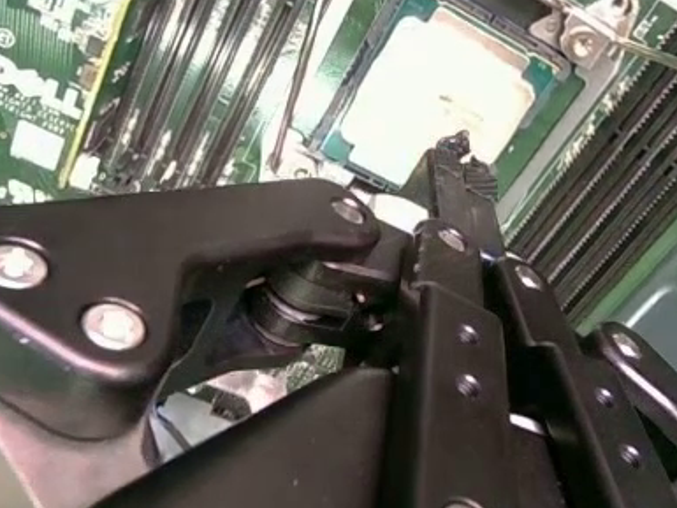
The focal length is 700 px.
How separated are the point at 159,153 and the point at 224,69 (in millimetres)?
32

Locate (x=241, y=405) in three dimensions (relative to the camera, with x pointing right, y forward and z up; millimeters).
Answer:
(-35, 262, -55)

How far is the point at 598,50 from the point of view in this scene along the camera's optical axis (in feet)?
0.566

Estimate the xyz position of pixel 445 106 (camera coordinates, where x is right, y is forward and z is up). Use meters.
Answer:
(0.029, 0.183, 0.039)

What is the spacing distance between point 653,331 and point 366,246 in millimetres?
135

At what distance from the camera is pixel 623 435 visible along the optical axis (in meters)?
0.089

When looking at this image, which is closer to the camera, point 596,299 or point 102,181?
point 102,181

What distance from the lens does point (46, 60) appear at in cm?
19.5

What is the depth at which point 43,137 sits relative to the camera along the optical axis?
0.208 meters

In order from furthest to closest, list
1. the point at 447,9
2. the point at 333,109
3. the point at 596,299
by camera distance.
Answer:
the point at 596,299 > the point at 333,109 > the point at 447,9

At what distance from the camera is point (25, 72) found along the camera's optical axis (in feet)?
0.647

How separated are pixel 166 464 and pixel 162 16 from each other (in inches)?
5.54

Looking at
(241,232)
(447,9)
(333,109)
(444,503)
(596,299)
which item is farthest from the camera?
(596,299)

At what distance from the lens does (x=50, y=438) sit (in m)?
0.071

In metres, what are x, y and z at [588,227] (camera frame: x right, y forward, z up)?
(0.076, 0.206, 0.008)

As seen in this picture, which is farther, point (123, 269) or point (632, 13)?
point (632, 13)

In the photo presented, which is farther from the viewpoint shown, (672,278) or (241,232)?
(672,278)

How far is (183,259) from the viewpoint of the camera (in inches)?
3.46

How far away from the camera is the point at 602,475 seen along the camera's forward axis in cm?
8.0

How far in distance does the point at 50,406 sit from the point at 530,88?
0.147 metres

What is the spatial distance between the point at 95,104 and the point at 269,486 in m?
0.125

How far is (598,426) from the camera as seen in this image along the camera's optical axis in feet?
0.289
